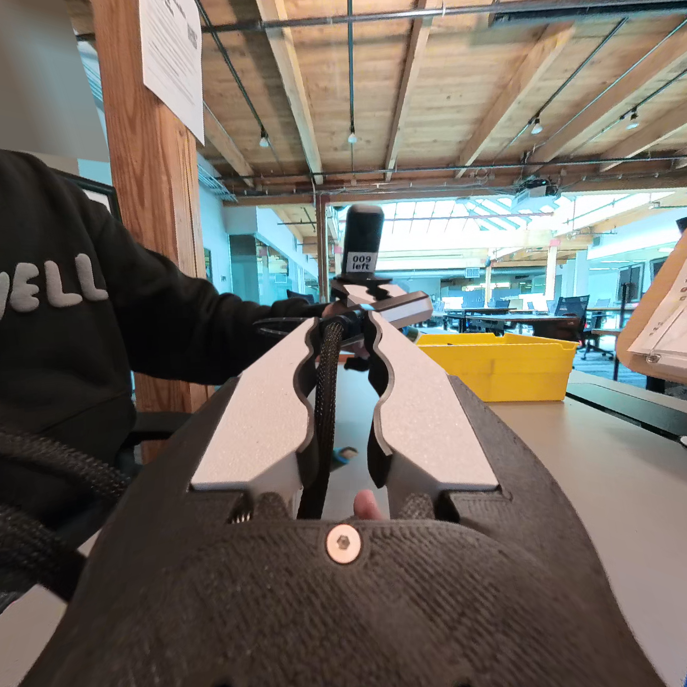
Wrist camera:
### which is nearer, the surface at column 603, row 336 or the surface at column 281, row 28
The surface at column 281, row 28.

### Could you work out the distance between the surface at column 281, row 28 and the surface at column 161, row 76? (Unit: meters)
Around 2.40 metres.

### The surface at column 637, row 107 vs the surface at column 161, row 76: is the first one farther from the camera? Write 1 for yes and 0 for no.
1

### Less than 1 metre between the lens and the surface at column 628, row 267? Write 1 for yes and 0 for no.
0

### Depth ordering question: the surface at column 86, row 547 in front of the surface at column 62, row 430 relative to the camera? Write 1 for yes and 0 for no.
1

